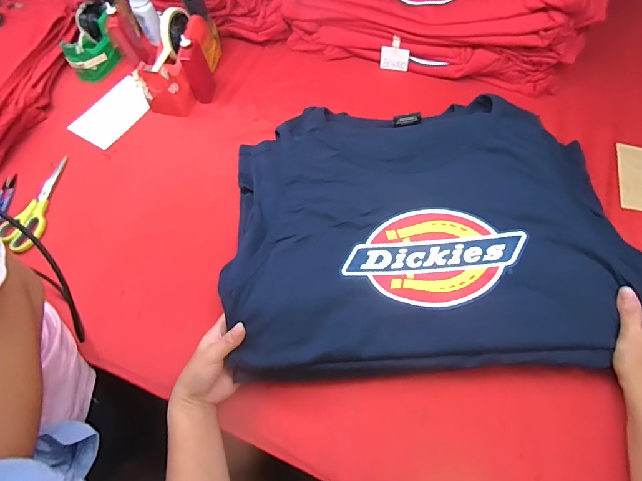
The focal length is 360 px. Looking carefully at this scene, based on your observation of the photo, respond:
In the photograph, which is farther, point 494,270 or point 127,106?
point 127,106

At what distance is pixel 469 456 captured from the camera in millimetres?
439

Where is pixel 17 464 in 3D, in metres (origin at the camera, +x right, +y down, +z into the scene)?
(-0.263, 0.195, 0.321)

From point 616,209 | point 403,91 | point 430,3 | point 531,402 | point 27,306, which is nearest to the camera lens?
point 27,306

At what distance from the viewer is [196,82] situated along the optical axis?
0.682 meters

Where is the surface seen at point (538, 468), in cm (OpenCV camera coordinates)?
(24.9, 26.1, 41.2)

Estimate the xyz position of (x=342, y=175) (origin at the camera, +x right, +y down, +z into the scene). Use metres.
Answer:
(0.032, -0.093, 0.516)

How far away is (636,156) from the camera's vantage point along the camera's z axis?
0.574 meters

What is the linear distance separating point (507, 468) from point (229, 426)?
1.099 feet

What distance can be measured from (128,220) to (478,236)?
0.542m

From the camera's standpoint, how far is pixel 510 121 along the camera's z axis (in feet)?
1.740

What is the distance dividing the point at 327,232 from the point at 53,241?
0.424 m

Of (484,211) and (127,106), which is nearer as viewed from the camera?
(484,211)

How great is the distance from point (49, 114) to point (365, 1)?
650 millimetres

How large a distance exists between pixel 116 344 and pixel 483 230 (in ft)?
1.708

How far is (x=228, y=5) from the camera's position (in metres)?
0.736

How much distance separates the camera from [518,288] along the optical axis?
44.8 cm

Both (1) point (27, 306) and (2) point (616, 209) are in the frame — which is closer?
(1) point (27, 306)

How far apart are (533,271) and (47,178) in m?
0.810

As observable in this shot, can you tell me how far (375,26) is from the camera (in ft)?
2.249

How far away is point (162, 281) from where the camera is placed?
56.1 cm

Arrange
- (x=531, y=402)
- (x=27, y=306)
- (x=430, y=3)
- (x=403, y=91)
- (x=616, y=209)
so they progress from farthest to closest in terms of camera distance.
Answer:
1. (x=403, y=91)
2. (x=430, y=3)
3. (x=616, y=209)
4. (x=531, y=402)
5. (x=27, y=306)

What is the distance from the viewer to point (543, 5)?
0.545 m
